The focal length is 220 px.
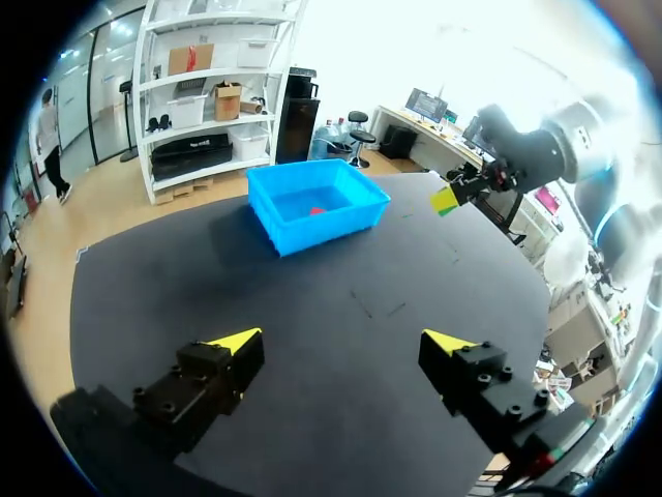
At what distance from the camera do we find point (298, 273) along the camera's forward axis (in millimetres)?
323

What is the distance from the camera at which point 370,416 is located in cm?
20.5

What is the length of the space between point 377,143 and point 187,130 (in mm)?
2388

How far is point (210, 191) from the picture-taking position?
145.9 centimetres

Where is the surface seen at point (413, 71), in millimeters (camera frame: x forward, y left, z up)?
(2109, -1003, 2512)

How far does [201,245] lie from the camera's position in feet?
1.007

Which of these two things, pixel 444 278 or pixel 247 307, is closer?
pixel 247 307

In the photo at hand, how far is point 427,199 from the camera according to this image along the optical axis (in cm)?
61.7

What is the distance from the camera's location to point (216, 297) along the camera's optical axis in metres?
0.260

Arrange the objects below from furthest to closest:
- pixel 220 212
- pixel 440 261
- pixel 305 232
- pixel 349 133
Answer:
pixel 349 133, pixel 440 261, pixel 220 212, pixel 305 232

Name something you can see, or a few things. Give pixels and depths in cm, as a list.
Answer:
- blue plastic box (320, 230): 34.4 cm
- green cube (446, 199): 22.2 cm

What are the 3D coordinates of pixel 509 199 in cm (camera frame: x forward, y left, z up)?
(153.2, -156.7, 50.2)

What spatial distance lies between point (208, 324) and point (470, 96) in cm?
363.4

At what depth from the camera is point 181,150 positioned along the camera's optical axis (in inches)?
47.61

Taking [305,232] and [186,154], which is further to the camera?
[186,154]

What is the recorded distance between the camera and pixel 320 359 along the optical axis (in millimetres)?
244

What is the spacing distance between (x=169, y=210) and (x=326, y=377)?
1655mm

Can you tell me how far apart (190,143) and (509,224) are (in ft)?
8.237
